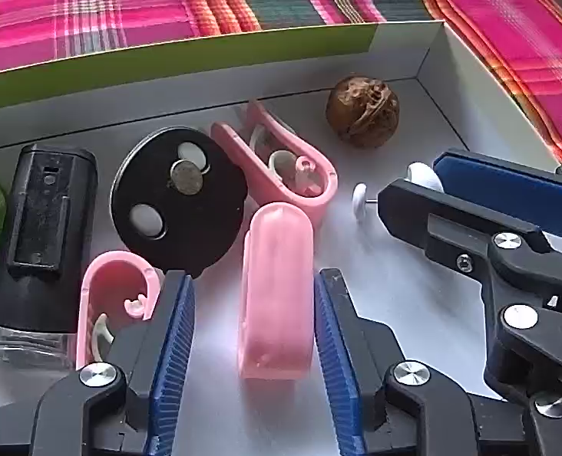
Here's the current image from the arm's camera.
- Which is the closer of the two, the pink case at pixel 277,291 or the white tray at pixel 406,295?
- The pink case
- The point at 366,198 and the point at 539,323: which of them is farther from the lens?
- The point at 366,198
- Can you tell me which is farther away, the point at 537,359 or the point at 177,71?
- The point at 177,71
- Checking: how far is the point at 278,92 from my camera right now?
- About 7.1 inches
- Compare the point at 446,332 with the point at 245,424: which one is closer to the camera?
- The point at 245,424
